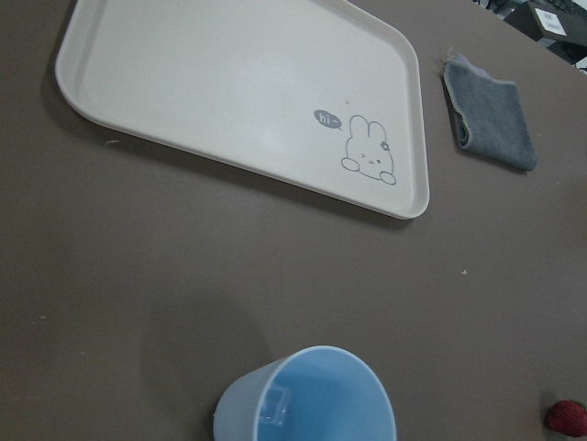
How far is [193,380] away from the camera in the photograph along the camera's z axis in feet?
0.82

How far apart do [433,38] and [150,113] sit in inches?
14.46

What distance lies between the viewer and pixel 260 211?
1.020ft

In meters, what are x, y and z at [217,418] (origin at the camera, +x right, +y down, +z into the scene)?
(-0.043, 0.110, 0.241)

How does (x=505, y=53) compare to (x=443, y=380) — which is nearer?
(x=443, y=380)

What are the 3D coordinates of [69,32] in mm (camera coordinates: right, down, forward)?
(-146, -123, 276)

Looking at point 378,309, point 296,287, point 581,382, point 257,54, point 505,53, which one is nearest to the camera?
point 296,287

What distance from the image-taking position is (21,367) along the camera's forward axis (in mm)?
214

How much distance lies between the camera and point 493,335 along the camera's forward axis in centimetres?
38.8

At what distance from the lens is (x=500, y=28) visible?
599 mm

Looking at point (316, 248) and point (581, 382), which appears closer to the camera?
point (316, 248)

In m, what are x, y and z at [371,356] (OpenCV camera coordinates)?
(0.058, 0.099, 0.317)

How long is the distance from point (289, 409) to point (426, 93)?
35.6cm

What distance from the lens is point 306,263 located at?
31.6 centimetres

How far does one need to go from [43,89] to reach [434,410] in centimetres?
35.4

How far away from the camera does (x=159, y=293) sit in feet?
0.85

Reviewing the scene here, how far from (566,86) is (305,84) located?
1.617 feet

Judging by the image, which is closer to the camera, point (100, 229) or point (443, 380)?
point (100, 229)

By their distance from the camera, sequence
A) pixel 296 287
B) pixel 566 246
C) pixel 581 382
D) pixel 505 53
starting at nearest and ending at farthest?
pixel 296 287 < pixel 581 382 < pixel 566 246 < pixel 505 53

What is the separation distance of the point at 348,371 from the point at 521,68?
0.55 meters

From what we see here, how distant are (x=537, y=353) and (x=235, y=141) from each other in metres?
0.34

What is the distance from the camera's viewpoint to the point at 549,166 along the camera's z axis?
21.21 inches

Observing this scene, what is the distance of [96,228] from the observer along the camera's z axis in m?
0.25
